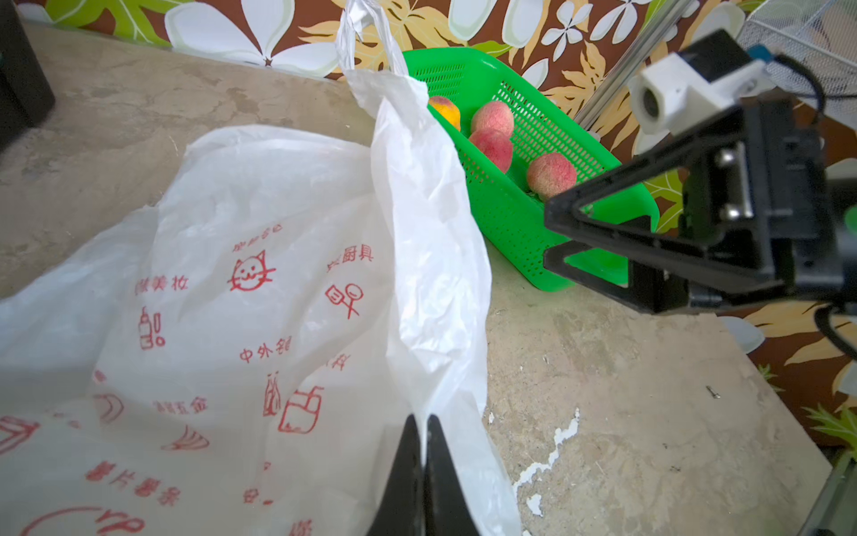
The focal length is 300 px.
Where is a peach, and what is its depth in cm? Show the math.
Location: (495, 116)
Edge pixels: (474, 114), (514, 121)
Span in the image = √((514 - 474)² + (121 - 114)²) = 41 px
Real span ≈ 6.3 cm
Depth = focal length · real span / span in the image = 300 · 6.3 / 41 = 46.1 cm
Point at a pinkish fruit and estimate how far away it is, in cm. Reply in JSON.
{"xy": [551, 173], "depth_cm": 45.5}
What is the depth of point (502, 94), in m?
0.525
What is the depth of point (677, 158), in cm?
12.5
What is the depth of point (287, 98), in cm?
40.8
